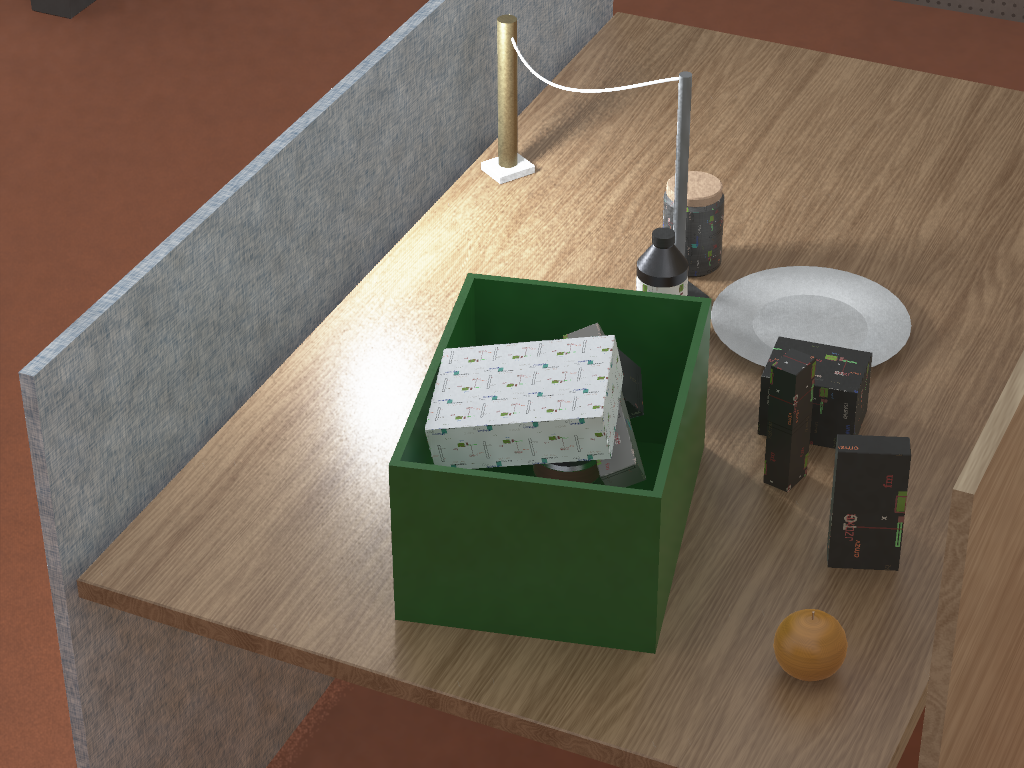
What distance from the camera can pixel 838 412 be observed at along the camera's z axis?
2.975m

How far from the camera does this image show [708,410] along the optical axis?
307.8 centimetres

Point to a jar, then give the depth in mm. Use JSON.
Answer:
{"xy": [699, 221], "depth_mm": 3280}

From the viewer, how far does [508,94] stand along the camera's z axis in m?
3.492

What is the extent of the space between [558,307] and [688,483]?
0.270m

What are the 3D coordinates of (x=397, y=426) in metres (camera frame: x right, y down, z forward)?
(-0.145, 0.054, 3.053)

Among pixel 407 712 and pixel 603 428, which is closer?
pixel 603 428

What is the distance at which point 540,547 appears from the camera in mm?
2640

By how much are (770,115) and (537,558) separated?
4.222ft

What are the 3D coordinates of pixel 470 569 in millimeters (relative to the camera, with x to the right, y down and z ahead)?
(-46, 207, 2678)

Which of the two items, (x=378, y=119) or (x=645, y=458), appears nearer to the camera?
(x=645, y=458)

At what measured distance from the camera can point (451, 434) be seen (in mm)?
2684

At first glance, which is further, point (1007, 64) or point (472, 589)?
point (1007, 64)

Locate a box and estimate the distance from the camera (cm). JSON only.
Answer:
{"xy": [525, 403], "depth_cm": 268.7}

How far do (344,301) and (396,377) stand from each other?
0.654 feet

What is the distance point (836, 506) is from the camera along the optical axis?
276.4cm

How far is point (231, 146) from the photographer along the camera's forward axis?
4.964m

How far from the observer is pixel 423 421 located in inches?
107.31

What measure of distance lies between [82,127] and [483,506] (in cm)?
264.7
